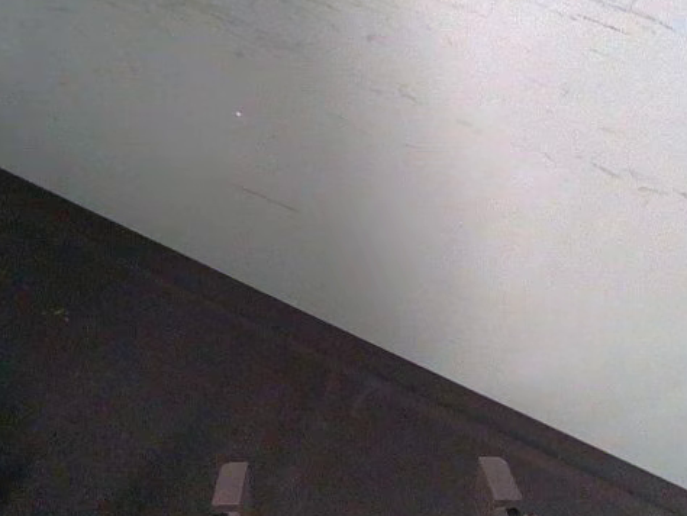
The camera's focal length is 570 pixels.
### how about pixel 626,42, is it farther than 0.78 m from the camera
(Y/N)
N

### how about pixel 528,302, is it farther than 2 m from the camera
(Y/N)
N

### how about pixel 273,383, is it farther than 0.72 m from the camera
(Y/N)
N

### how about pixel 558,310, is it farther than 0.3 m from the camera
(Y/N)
Y

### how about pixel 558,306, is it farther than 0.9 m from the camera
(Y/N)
N

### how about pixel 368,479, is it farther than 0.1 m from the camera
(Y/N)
Y

